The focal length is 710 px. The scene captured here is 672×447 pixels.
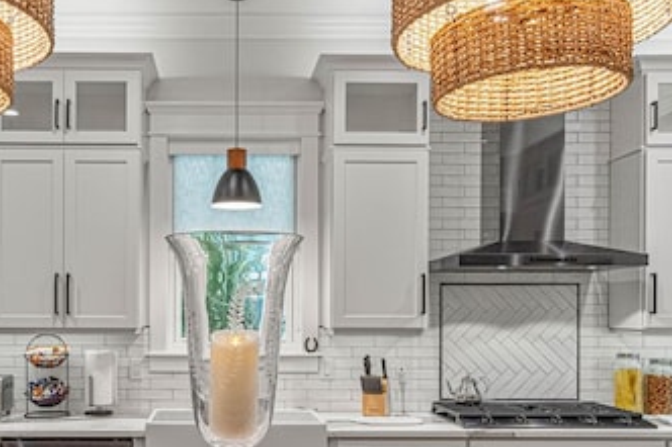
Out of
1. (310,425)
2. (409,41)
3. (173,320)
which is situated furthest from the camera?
(173,320)

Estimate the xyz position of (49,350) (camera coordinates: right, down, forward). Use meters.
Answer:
(-1.43, 0.63, 3.35)

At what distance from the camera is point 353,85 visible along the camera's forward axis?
3.73 m

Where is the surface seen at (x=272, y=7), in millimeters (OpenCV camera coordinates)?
(-352, -1139, 3883)

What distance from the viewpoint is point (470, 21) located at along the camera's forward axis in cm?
146

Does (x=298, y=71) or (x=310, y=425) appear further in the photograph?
(x=298, y=71)

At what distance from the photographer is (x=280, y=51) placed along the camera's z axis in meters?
4.02

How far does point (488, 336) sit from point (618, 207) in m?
0.96

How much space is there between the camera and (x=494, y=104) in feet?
5.70

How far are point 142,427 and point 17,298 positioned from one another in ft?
2.93

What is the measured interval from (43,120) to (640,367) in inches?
130

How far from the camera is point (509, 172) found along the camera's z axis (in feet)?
12.9

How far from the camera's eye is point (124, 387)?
3.64 meters

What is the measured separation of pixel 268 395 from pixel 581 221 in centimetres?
326

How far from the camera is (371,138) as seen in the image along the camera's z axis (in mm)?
3673

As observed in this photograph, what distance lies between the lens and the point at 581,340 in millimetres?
4096

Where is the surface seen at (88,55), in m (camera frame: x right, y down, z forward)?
(-1.22, -0.83, 3.43)

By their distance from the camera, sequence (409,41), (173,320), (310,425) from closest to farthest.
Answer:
1. (409,41)
2. (310,425)
3. (173,320)

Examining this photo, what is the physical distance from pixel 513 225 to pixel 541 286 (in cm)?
44

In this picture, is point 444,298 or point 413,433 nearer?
point 413,433

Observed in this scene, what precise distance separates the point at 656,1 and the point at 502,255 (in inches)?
84.7

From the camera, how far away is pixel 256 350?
4.11 ft
